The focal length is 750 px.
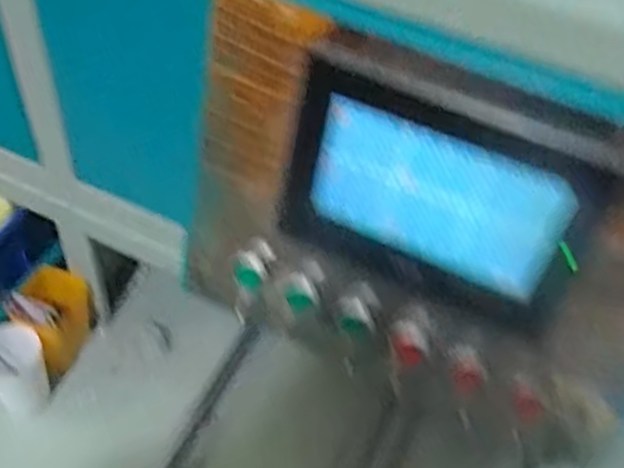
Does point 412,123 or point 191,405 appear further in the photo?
point 191,405

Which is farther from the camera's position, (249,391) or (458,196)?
(249,391)

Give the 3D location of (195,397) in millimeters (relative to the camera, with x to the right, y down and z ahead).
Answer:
(-129, 180, 823)

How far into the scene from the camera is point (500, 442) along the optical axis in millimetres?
794

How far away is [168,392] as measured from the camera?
2.770ft

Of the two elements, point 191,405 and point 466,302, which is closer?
point 466,302

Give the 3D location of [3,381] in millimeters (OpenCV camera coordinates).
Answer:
(-331, 159, 800)

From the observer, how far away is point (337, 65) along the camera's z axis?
17.47 inches

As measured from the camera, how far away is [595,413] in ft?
1.72

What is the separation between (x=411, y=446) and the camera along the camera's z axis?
826mm

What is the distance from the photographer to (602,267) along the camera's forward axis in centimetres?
47.4

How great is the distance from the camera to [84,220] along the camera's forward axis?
2.442 ft

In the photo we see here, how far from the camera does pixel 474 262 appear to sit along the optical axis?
48.7 centimetres

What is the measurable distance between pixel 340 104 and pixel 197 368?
47.8 cm

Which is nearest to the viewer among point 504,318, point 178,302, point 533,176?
point 533,176

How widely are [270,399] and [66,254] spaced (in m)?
0.29

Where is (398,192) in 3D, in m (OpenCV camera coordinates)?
(0.056, -0.027, 0.484)

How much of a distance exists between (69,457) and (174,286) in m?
0.23

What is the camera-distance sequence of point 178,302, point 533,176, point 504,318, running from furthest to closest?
point 178,302, point 504,318, point 533,176

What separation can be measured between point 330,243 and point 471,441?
15.01 inches

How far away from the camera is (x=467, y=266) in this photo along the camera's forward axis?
0.49 m

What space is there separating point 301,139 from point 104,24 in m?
0.28

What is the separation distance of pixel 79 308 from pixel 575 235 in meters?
0.59
